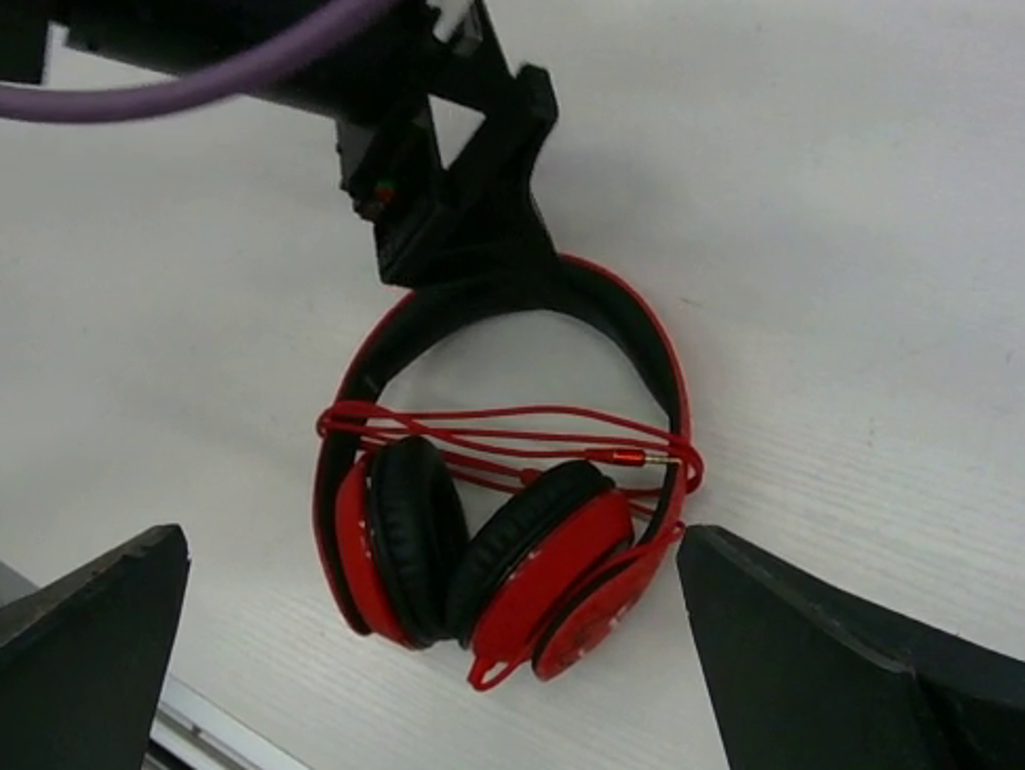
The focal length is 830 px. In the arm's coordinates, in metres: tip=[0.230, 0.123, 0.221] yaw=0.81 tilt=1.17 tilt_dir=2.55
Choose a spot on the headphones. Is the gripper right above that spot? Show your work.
Headphones: pixel (543, 583)
Spot straight below the gripper: (609, 588)
Offset right in the picture ~ -0.020 m
Offset up in the picture ~ 0.002 m
Picture right, in the arm's axes = (cos(yaw), sin(yaw)) = (cos(0.81), sin(0.81)) = (0.689, 0.724)
Picture up, in the arm's axes = (-sin(yaw), cos(yaw)) = (-0.724, 0.689)
Move = offset right * picture right + offset up * picture up = -0.020 * (0.689, 0.724) + 0.002 * (-0.724, 0.689) = (-0.015, -0.013) m
Target = tip + move = (0.230, 0.123) + (-0.015, -0.013) = (0.215, 0.110) m
Distance to move = sqrt((-0.015)**2 + (-0.013)**2) = 0.01985 m
Lined up (within 0.02 m)? 0.01985 < 0.02, so yes
